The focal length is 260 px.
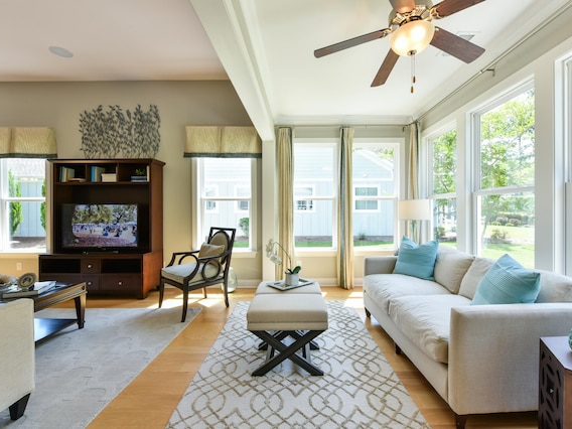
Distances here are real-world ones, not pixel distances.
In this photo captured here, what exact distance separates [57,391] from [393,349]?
2.47m

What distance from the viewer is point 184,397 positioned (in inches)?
68.0

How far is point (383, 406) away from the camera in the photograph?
1580 mm

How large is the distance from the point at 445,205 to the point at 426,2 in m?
2.69

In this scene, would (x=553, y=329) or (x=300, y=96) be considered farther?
(x=300, y=96)

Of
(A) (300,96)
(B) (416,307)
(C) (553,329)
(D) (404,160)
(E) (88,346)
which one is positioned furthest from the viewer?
(D) (404,160)

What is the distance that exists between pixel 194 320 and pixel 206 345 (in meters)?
0.62

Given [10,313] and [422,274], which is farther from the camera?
[422,274]

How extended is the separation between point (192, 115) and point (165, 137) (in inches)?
21.0

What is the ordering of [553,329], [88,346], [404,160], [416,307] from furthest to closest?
[404,160] > [88,346] > [416,307] > [553,329]

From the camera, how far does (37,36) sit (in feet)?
9.89

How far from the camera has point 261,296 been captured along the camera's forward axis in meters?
2.19

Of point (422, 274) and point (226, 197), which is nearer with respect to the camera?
point (422, 274)

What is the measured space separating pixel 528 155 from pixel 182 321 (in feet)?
12.1

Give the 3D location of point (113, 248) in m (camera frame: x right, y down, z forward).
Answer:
(-2.41, 0.47, 3.81)

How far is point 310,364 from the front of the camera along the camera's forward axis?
75.6 inches

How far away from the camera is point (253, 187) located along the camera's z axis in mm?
4177

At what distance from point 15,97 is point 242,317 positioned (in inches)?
186

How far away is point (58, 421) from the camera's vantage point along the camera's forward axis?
61.6 inches

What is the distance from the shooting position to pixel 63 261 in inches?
149

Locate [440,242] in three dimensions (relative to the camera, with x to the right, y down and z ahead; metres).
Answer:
(2.18, 0.39, 3.62)

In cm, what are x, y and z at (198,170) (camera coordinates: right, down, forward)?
(-133, -68, 414)

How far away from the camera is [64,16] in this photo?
267cm
